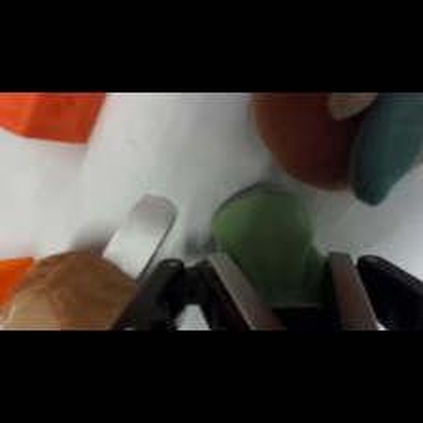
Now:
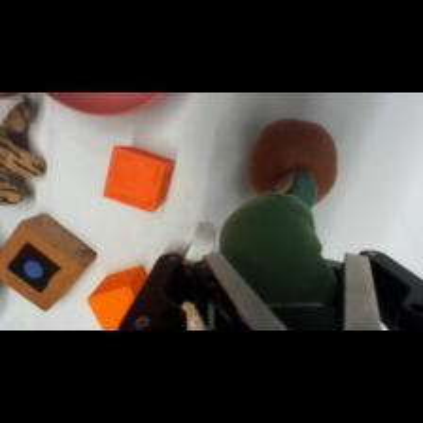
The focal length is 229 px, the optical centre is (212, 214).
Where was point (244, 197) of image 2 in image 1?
[239, 160]
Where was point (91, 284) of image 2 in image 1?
out of view
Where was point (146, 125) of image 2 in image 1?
out of view
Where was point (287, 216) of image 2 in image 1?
moved
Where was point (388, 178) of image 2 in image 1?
out of view
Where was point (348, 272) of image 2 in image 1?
on the gripper
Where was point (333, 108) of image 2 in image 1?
out of view
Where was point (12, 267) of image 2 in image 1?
out of view
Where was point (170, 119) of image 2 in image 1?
out of view
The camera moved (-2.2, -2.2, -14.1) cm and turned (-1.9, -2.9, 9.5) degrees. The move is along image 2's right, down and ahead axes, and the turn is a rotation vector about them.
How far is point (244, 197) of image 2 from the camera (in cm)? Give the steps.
Same point in image 1: (239, 160)
Lens distortion: small
Corrected for the turn = (239, 160) rotated by (1.9, 2.9, -9.5) degrees = (241, 147)
Shift in y = 147 − 197 = -50 px
Pixels from centre = 147 − 214 = -67 px
Depth = (focal length × move down − pixels from centre × move ahead) ÷ shift = (229 × (-2.2) − (-67) × (-14.1)) ÷ (-50) = (-503.8 − 944.7) ÷ (-50) = -1448.5 ÷ (-50) = 29.0 cm
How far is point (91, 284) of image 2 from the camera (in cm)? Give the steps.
Same point in image 1: out of view, so can't triangulate
Depth by eye ≈ 32.8 cm
